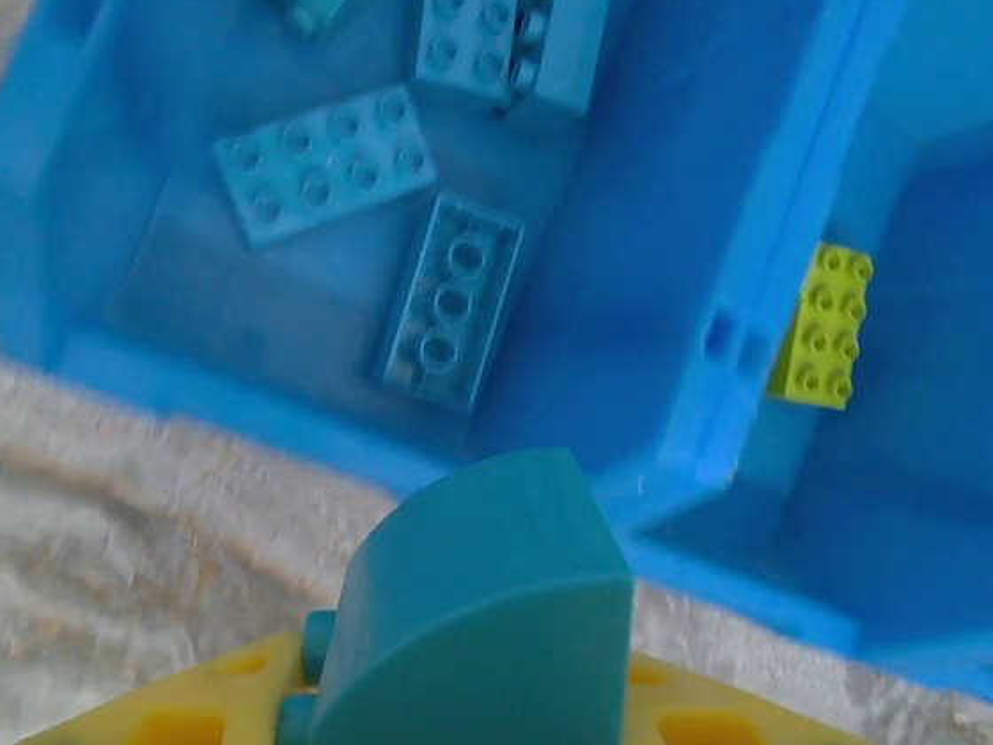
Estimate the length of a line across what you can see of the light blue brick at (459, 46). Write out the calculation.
Real span: about 3.1 cm
Endpoints: (419, 43), (511, 52)
Apparent span = sqrt((511 - 419)^2 + (52 - 43)^2) = 92 px
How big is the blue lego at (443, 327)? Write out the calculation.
Real span: about 6.5 cm
Endpoints: (419, 396), (486, 209)
Apparent span = sqrt((486 - 419)^2 + (396 - 209)^2) = 199 px
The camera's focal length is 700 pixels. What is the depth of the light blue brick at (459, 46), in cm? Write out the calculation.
Depth = focal length * real span / apparent span = 700 * 3.1 / 92 = 23.6 cm
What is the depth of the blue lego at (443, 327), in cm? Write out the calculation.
Depth = focal length * real span / apparent span = 700 * 6.5 / 199 = 22.9 cm
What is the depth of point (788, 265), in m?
0.160
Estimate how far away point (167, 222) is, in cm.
21.8
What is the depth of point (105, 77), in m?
0.126
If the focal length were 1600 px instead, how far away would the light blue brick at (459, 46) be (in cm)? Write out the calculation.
Depth = focal length * real span / apparent span = 1600 * 3.1 / 92 = 53.9 cm
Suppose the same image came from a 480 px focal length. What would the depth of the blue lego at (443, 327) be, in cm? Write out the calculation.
Depth = focal length * real span / apparent span = 480 * 6.5 / 199 = 15.7 cm
